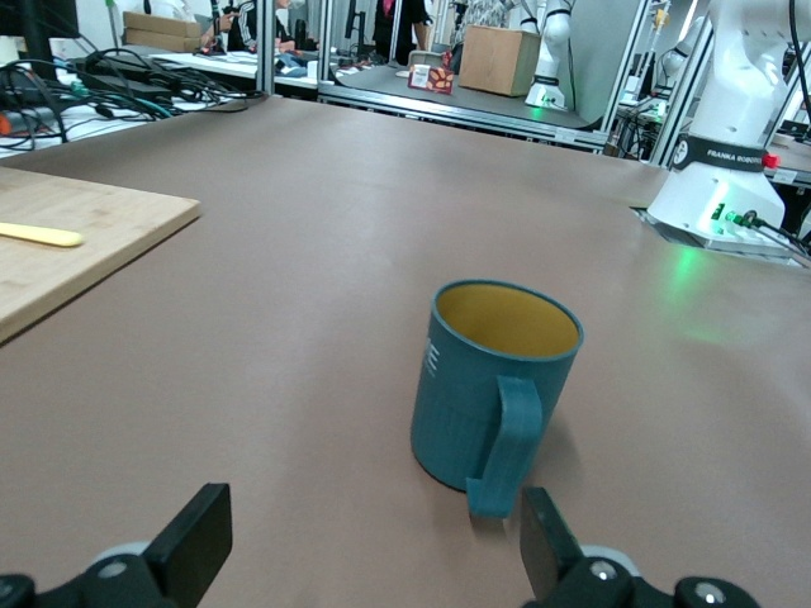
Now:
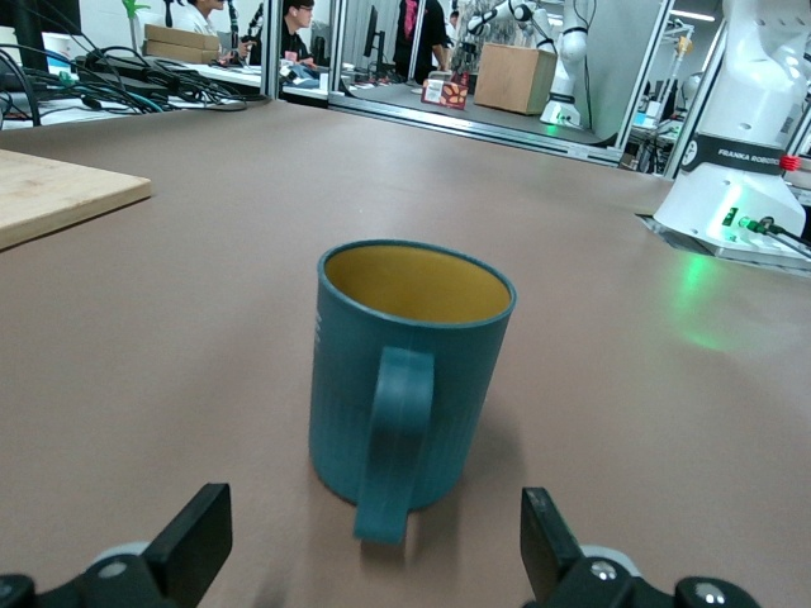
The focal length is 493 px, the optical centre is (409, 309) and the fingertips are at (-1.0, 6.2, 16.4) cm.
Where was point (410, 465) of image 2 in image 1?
[521, 462]
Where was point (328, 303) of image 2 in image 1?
[446, 341]
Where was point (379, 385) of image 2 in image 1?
[504, 409]
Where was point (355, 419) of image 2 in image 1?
[466, 427]
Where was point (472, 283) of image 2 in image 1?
[547, 318]
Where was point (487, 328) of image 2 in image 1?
[568, 359]
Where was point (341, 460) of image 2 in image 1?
[448, 456]
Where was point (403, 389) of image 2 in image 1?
[521, 410]
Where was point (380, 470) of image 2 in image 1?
[500, 467]
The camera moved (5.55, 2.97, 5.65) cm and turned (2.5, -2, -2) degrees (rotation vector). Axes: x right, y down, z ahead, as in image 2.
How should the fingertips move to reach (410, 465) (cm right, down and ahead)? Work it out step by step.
Match in image 1: (521, 462)
Lens distortion: small
With the camera's turn undone = (521, 462) rotated by (-2.5, 2, 2) degrees = (535, 492)
Parallax in x = 535 - 410 = 125 px
Pixels from centre = 535 - 409 = 126 px
Depth = (focal length · move right - pixels from centre · move ahead) / parallax = (493 · 5.55 - 126 · 5.65) / 125 = (2736.15 - 711.9) / 125 = 2024.25 / 125 = 16.2 cm
Right of the camera = (x - centre x) · depth / focal length = (410 - 409) · 16.2 / 493 = 0.0 cm
Down from the camera = (y - centre y) · depth / focal length = (465 - 309) · 16.2 / 493 = 5.1 cm
From the fingertips = (right, down, depth) - fingertips = (0.0, 5.1, 16.2) - (-1.0, 6.2, 16.4) = (1.0, -1.1, -0.2) cm
If I closed now, would that point be between the fingertips? maybe
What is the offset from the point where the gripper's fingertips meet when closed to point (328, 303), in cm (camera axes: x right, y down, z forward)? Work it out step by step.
Match in image 1: (446, 341)
Lens distortion: small
With the camera's turn undone = (446, 341) rotated by (-2.5, 2, 2) degrees = (462, 364)
Parallax in x = 462 - 328 = 134 px
Pixels from centre = 462 - 409 = 53 px
Depth = (focal length · move right - pixels from centre · move ahead) / parallax = (493 · 5.55 - 53 · 5.65) / 134 = (2736.15 - 299.45) / 134 = 2436.7 / 134 = 18.2 cm
Right of the camera = (x - centre x) · depth / focal length = (328 - 409) · 18.2 / 493 = -3.0 cm
Down from the camera = (y - centre y) · depth / focal length = (303 - 309) · 18.2 / 493 = -0.2 cm
From the fingertips = (right, down, depth) - fingertips = (-3.0, -0.2, 18.2) - (-1.0, 6.2, 16.4) = (-2.0, -6.4, 1.8) cm
If I closed now, would that point be between the fingertips? no
